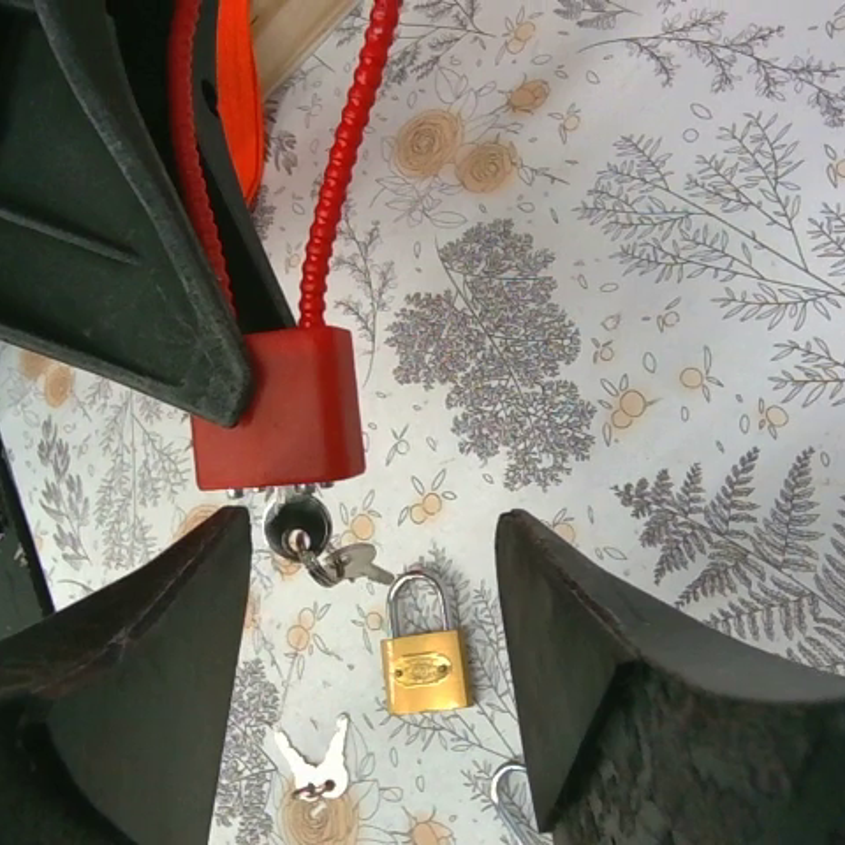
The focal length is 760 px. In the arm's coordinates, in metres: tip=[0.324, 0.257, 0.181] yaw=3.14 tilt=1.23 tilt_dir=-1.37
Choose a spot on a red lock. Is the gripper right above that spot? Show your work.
Red lock: at (294, 444)
Spot straight below the gripper: (604, 594)
Gap right in the picture ≈ -0.010 m
Gap up in the picture ≈ 0.014 m
Picture right, in the arm's axes = (cos(yaw), sin(yaw)) = (cos(3.14), sin(3.14)) = (-1.000, 0.002)
Picture up, in the arm's axes = (-sin(yaw), cos(yaw)) = (-0.002, -1.000)
Move = gap right × picture right + gap up × picture up = -0.010 × (-1.000, 0.002) + 0.014 × (-0.002, -1.000) = (0.010, -0.014) m
Goal = tip + move = (0.324, 0.257) + (0.010, -0.014) = (0.334, 0.243) m
Length of the move = √(0.010² + (-0.014)²) = 0.017 m
Lined up (within 0.02 m)? 0.017 < 0.02, so yes
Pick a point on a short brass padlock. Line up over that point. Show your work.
Short brass padlock: at (423, 655)
Spot straight below the gripper: (604, 594)
Gap right in the picture ≈ -0.073 m
Gap up in the picture ≈ -0.022 m
Picture right, in the arm's axes = (cos(yaw), sin(yaw)) = (cos(3.14), sin(3.14)) = (-1.000, 0.002)
Picture up, in the arm's axes = (-sin(yaw), cos(yaw)) = (-0.002, -1.000)
Move = gap right × picture right + gap up × picture up = -0.073 × (-1.000, 0.002) + (-0.022) × (-0.002, -1.000) = (0.073, 0.022) m
Goal = tip + move = (0.324, 0.257) + (0.073, 0.022) = (0.397, 0.279) m
Length of the move = √(0.073² + 0.022²) = 0.076 m
Lined up before the move (within 0.02 m)? 0.076 ≥ 0.02, so no
